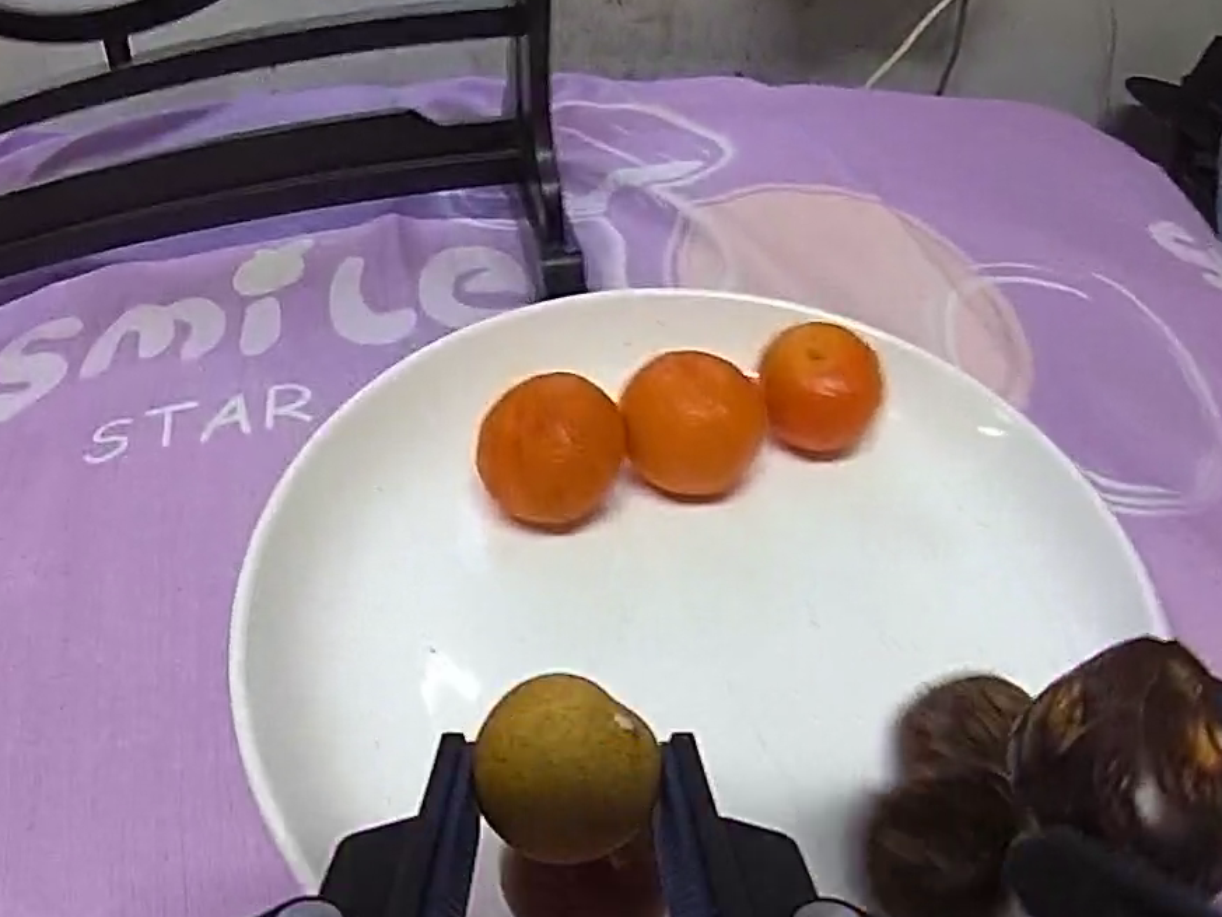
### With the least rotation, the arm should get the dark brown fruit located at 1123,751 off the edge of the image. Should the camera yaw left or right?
Left

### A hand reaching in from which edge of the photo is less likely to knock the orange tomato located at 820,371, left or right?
Left

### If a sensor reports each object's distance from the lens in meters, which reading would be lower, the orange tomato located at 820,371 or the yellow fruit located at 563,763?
The yellow fruit

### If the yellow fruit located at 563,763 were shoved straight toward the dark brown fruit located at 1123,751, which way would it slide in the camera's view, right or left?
Right

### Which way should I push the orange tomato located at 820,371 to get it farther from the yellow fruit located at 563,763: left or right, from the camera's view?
Right

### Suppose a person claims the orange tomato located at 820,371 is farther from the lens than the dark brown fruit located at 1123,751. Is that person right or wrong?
Right

